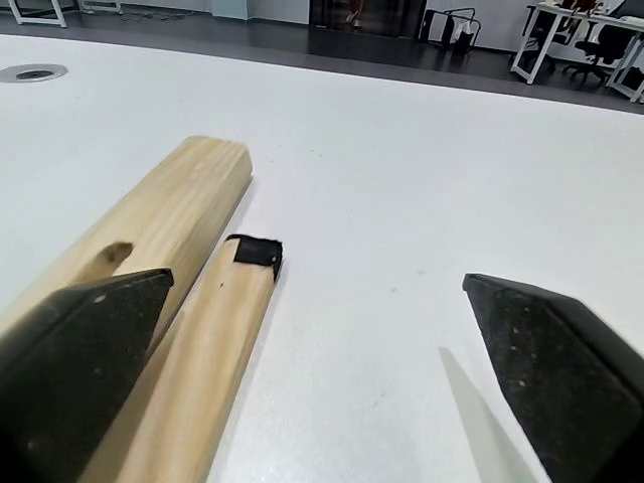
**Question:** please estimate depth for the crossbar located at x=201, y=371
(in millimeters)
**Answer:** The crossbar located at x=201, y=371 sits about 96mm away.

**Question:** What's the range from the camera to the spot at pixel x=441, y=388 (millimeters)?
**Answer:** Roughly 107mm.

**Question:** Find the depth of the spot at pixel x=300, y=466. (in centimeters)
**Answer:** That's 8.5cm.

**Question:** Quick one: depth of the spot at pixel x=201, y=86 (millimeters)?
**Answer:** Looks like 292mm.

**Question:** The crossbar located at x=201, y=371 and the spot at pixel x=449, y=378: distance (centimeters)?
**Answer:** roughly 8.5cm

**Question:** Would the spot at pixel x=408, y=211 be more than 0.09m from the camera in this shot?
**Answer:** yes

